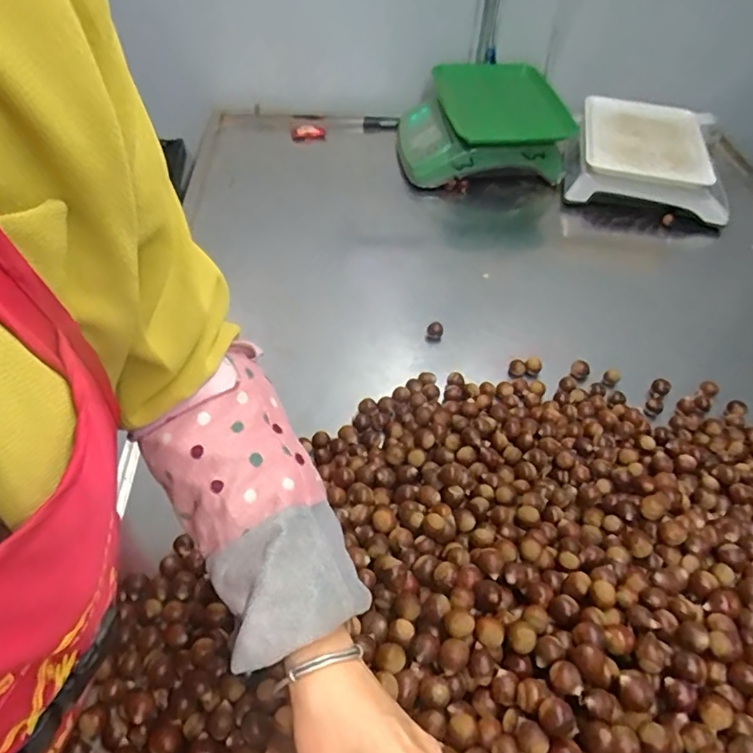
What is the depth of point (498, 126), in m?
0.999
